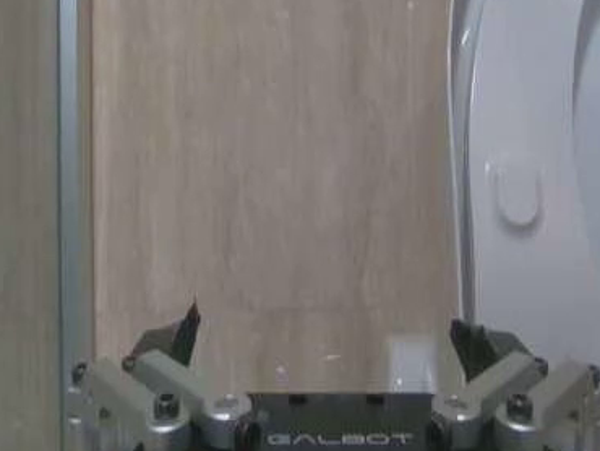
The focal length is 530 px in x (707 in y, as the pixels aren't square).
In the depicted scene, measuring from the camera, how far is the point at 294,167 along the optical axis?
0.63m

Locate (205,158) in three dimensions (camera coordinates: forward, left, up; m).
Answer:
(0.634, 0.116, 0.061)

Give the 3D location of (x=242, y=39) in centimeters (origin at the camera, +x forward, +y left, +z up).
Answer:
(63.7, 7.2, 17.1)

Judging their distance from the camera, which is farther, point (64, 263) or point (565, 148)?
point (64, 263)

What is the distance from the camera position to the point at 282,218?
24.86 inches

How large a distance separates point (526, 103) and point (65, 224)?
489 mm

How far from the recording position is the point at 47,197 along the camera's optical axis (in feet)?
2.02

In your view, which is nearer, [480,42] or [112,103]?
[480,42]

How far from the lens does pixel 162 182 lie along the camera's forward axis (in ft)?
2.08

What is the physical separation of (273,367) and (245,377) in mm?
33

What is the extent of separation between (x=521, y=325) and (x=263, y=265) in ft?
1.10

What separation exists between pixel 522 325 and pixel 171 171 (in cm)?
42.4

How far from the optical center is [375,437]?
12.1cm

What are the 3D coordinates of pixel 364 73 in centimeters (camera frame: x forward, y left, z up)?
(63.5, -7.8, 13.9)

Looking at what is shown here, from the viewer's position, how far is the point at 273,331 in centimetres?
62.8

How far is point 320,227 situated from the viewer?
63.1 centimetres

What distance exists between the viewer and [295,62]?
0.64 m

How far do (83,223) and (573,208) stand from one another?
50.8 cm

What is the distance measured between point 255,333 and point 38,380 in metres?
0.26

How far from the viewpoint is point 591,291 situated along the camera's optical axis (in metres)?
0.37

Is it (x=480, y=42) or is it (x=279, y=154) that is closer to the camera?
(x=480, y=42)
